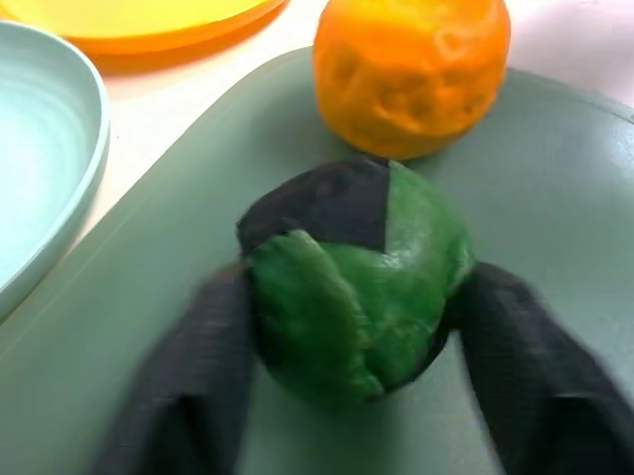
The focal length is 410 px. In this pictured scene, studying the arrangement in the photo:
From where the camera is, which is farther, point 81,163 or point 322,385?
point 81,163

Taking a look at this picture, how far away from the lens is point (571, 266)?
0.447 ft

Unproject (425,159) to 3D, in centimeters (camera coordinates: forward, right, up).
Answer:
(16.3, 4.4, 3.1)

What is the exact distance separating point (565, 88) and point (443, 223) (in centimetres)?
15.0

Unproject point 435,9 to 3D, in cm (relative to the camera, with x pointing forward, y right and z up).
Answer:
(12.5, 3.7, 7.1)

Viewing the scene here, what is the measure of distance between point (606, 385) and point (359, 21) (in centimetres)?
11.6

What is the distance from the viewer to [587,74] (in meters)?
0.196

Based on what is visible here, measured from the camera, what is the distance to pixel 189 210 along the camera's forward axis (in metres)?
0.157

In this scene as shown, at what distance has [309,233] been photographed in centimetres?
8.1

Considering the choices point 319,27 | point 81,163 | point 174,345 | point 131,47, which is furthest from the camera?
point 131,47

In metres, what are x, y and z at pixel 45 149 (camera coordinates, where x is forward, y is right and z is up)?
(0.178, -0.121, 0.039)

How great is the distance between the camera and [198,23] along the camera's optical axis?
0.658 ft

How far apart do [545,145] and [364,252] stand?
13.2 cm

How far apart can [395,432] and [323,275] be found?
0.054m

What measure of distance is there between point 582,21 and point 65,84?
0.278 meters

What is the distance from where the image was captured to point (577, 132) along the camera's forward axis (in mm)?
171

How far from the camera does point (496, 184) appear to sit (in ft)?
0.514

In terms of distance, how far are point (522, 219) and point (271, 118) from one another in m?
0.113

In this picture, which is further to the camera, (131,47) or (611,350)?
(131,47)

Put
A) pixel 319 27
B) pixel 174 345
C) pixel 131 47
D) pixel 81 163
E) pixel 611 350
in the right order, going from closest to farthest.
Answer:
pixel 174 345
pixel 611 350
pixel 319 27
pixel 81 163
pixel 131 47

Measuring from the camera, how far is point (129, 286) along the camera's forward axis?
138 mm

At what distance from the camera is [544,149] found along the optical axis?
16.6 cm

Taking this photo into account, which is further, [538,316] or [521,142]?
[521,142]
